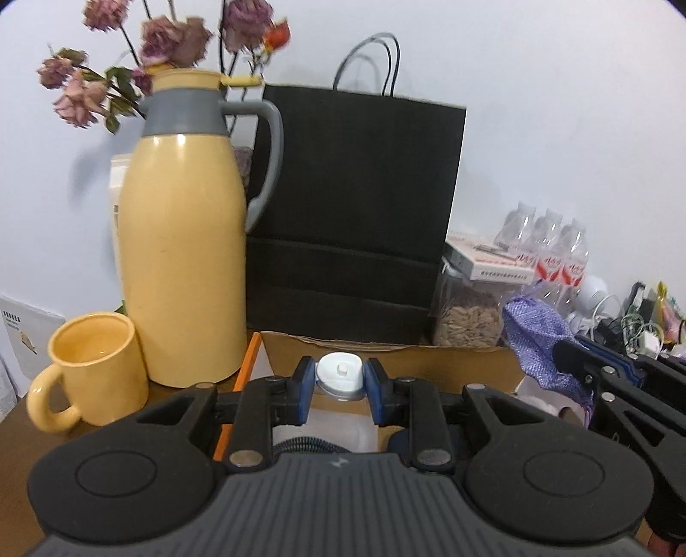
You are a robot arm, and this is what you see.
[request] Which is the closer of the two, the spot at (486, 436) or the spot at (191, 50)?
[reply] The spot at (486, 436).
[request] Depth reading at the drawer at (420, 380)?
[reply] Not visible.
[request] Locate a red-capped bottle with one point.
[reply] No red-capped bottle visible.
